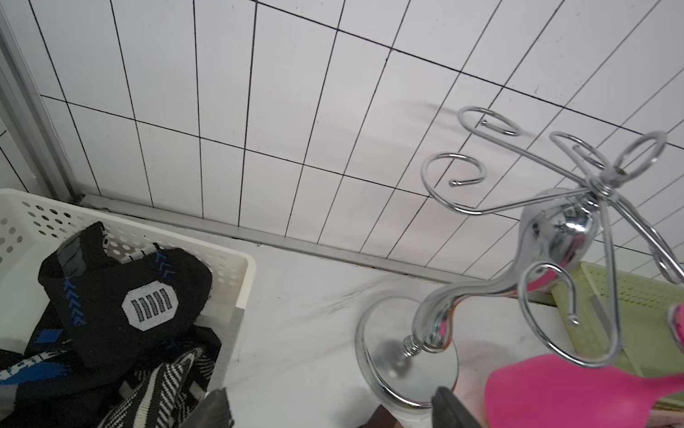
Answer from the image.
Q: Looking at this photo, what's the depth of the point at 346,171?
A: 43.4 cm
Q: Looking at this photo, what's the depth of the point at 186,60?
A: 32.6 cm
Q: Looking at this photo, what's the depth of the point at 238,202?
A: 47.5 cm
